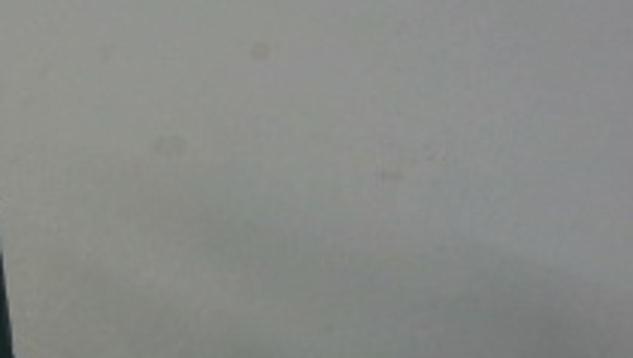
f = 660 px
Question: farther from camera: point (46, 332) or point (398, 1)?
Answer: Of point (46, 332) and point (398, 1), the one farther from the camera is point (398, 1).

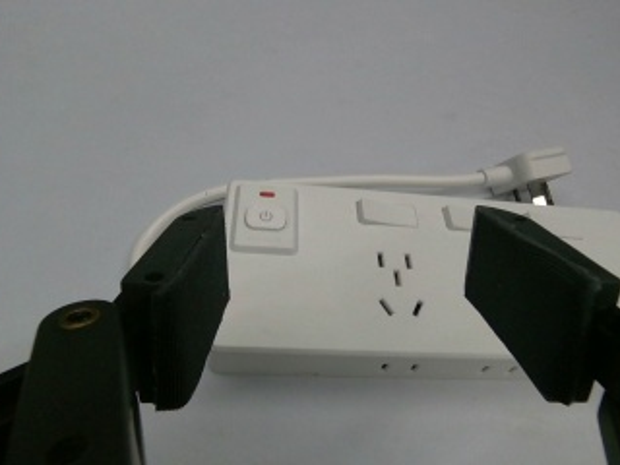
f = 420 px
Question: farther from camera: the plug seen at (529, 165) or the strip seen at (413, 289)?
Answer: Of the plug seen at (529, 165) and the strip seen at (413, 289), the one farther from the camera is the plug.

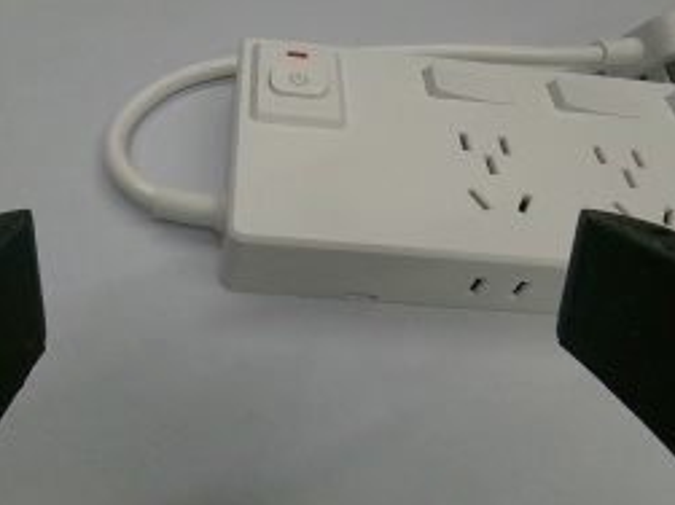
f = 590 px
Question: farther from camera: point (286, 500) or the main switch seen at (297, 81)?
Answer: Of point (286, 500) and the main switch seen at (297, 81), the one farther from the camera is the main switch seen at (297, 81).

